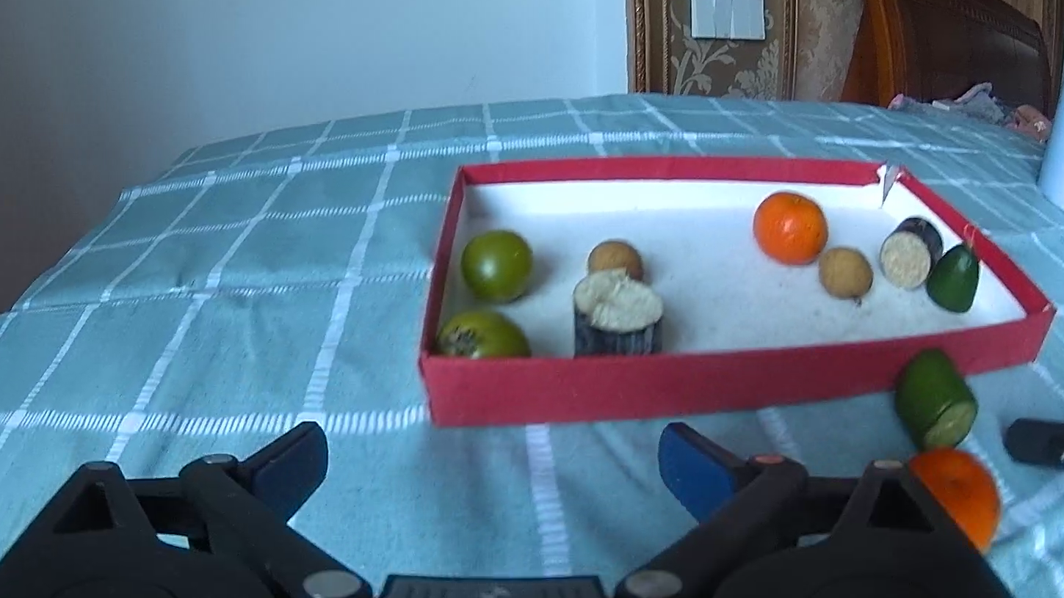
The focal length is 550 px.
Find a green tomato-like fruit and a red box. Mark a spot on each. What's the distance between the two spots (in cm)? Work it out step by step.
Green tomato-like fruit: pixel (499, 259), depth ≈ 24.3 cm
Red box: pixel (536, 388), depth ≈ 18.0 cm
Offset across the image ≈ 4.8 cm
Depth offset = 24.3 − 18.0 = 6.3 cm
Straight-line distance = √(offset across the image² + depth offset²) = √(4.8² + 6.3²) = 7.9 cm
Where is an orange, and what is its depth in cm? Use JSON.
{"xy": [789, 222], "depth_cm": 25.6}
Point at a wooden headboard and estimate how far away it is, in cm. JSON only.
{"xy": [911, 17], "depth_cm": 86.2}
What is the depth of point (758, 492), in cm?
8.1
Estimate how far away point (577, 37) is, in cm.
82.0
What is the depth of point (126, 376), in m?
0.227
